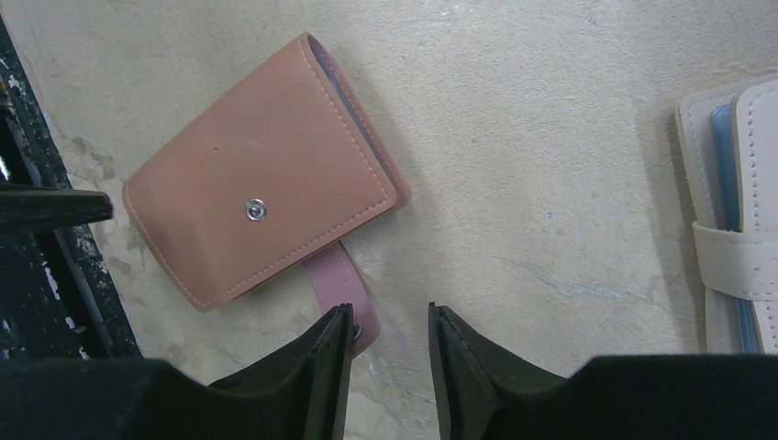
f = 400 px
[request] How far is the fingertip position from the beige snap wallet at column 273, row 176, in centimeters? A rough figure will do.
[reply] 7 cm
